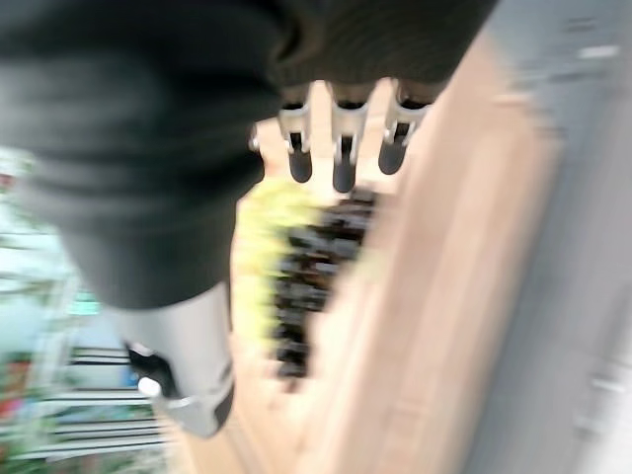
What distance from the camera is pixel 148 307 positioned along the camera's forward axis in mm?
77

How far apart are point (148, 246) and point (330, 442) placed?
15.6cm

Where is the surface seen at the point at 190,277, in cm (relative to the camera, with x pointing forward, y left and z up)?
(7.5, 2.7, -0.6)

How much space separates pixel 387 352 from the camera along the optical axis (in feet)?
0.563

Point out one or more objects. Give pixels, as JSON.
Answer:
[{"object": "grapes", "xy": [306, 268]}]

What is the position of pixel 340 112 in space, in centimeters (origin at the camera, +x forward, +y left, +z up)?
(12.7, -1.6, 5.7)

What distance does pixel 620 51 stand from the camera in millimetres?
235

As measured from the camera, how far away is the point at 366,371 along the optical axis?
166mm

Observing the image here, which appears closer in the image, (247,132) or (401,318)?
(247,132)

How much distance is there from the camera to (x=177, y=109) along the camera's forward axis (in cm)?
5.0

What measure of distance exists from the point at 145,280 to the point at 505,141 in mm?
204

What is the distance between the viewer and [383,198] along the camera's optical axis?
0.507 feet

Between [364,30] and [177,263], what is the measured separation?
6.1 centimetres

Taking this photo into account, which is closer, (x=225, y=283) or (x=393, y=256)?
(x=225, y=283)

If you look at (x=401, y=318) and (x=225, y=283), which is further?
(x=401, y=318)

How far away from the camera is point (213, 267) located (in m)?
0.077

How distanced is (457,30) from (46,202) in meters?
0.088

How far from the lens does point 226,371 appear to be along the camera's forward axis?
10.6cm
